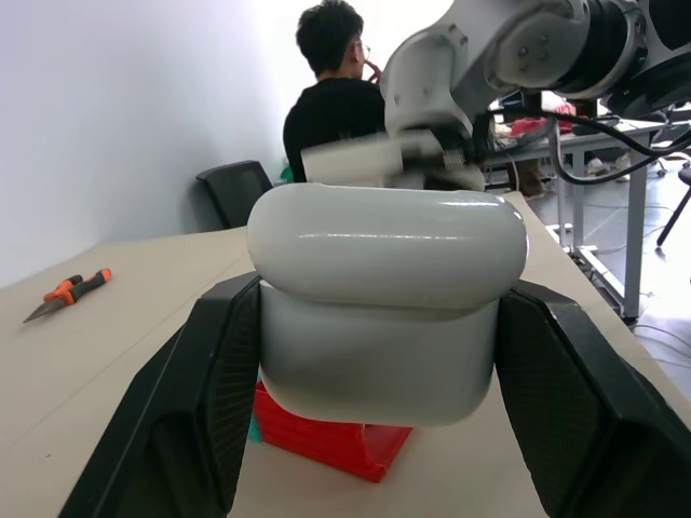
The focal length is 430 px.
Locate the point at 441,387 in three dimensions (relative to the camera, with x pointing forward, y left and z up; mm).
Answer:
(85, -19, -25)

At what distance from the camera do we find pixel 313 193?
83 millimetres

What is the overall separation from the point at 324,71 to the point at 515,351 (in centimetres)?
102.9

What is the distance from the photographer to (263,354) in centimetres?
8.8

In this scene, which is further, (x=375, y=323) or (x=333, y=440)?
(x=333, y=440)

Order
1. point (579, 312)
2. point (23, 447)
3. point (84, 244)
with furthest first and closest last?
1. point (84, 244)
2. point (23, 447)
3. point (579, 312)

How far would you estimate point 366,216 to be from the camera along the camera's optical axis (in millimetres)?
79

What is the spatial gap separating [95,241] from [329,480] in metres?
0.80

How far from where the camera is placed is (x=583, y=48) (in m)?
0.25

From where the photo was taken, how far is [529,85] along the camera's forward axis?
0.26 m

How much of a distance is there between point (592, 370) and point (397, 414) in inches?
1.55

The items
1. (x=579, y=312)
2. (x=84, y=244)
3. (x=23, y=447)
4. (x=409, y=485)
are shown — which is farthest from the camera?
(x=84, y=244)

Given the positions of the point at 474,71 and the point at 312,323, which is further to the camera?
the point at 474,71

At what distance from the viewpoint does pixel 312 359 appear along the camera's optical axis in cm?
8.5

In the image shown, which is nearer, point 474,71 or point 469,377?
point 469,377

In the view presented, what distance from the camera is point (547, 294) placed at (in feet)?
0.27

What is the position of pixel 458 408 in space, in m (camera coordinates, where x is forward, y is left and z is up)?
(0.086, -0.023, -0.030)

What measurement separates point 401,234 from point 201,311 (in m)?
0.04

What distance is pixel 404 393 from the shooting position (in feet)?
0.28

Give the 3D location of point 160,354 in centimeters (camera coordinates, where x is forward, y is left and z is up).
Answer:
(6.7, 2.9, -1.5)

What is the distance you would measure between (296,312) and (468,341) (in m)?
0.03

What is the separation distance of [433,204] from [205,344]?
4.7 cm

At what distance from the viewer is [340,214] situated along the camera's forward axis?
79 millimetres
